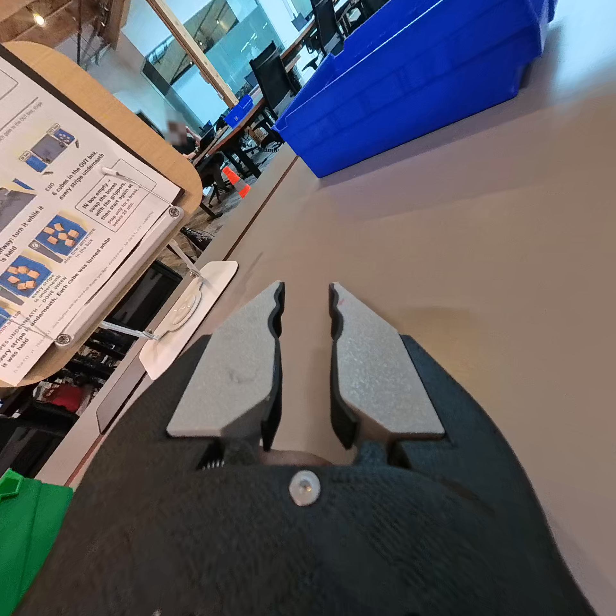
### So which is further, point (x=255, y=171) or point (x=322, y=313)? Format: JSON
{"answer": "point (x=255, y=171)"}

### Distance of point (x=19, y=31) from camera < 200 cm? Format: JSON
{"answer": false}

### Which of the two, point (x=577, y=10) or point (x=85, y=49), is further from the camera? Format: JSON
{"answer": "point (x=85, y=49)"}

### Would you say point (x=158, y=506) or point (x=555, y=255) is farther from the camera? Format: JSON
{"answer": "point (x=555, y=255)"}

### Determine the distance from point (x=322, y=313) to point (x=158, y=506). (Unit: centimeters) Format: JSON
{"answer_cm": 20.3}

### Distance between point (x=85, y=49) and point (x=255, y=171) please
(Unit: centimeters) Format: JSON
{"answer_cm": 512.4}

